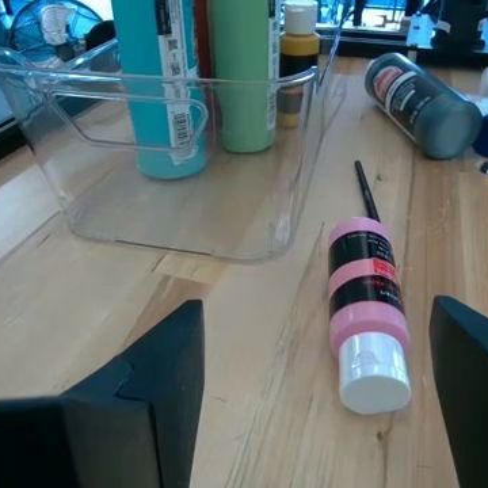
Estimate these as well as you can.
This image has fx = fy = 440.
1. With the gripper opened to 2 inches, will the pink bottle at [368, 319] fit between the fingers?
Yes.
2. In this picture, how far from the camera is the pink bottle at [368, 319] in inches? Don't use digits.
Seven inches.
